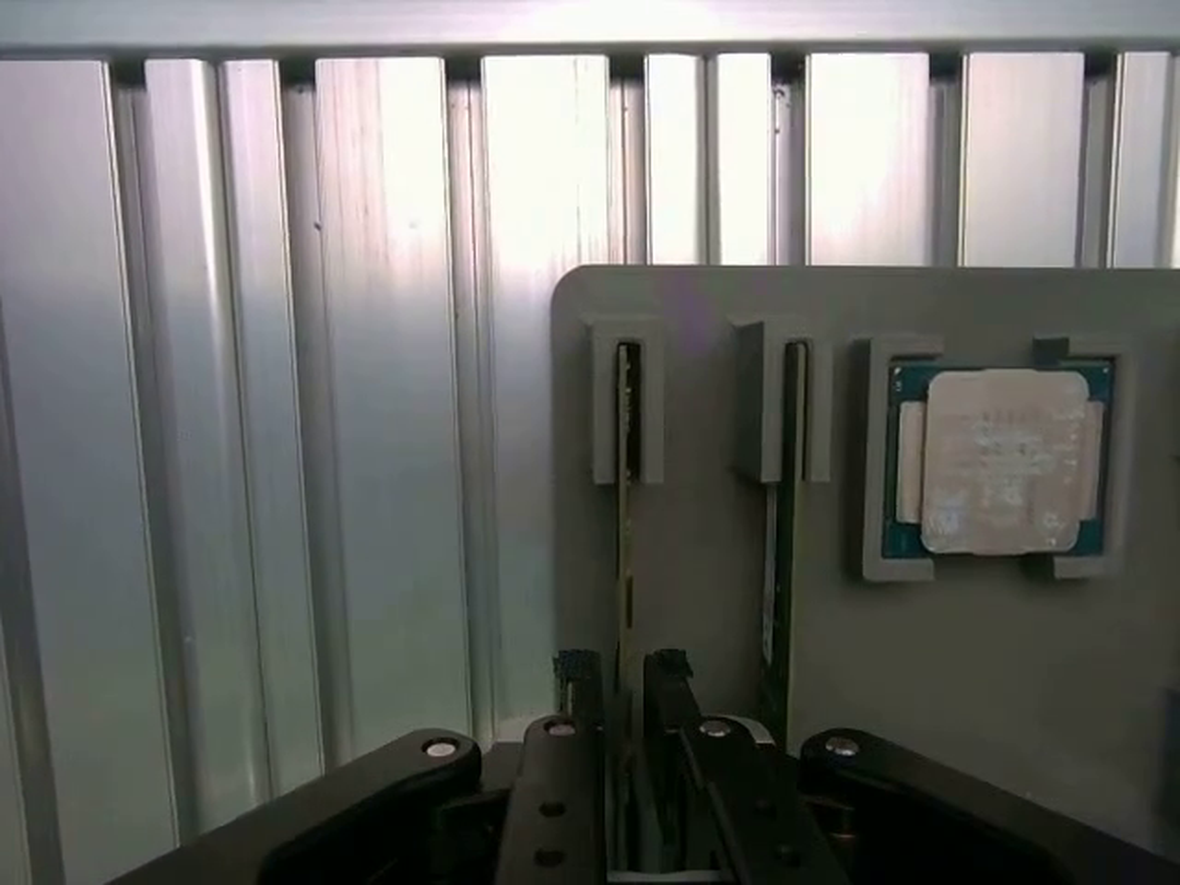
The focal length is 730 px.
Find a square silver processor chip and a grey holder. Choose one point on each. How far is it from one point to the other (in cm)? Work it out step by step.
Square silver processor chip: pixel (1000, 463), depth ≈ 16.8 cm
Grey holder: pixel (710, 555), depth ≈ 18.1 cm
Offset in the image plane ≈ 6.9 cm
Depth offset = 18.1 - 16.8 = 1.3 cm
Straight-line distance = √(offset in the image plane² + depth offset²) = √(6.9² + 1.3²) = 7.0 cm
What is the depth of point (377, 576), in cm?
18.6
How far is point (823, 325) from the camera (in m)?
0.176
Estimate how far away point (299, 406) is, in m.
0.182
